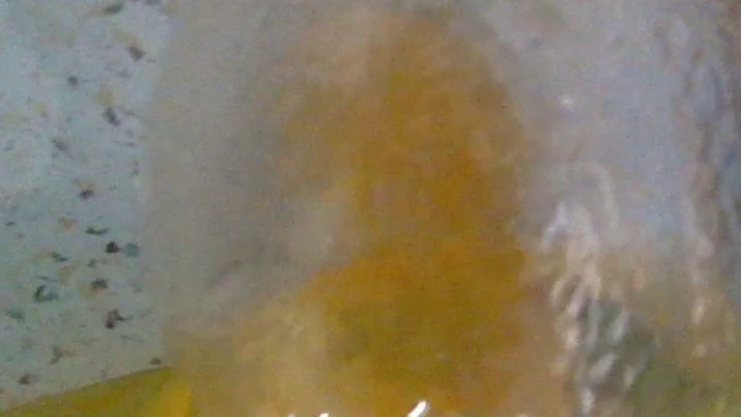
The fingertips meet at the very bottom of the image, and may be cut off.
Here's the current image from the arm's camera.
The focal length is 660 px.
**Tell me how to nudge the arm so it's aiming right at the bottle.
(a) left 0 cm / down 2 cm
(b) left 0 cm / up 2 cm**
b

